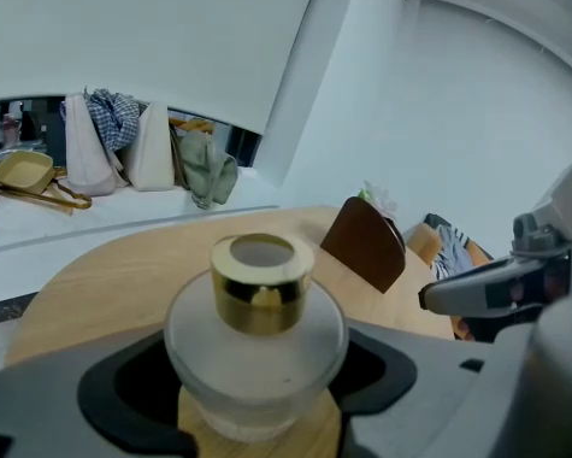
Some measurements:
Guess how far the surface at <165, 197> is from the lens. About 46.6 cm
Is the camera closer to the surface at <397, 303> than to the container at <252, 336>? No
what is distance of the gold cap at <258, 285> to the camera About 5.6 cm
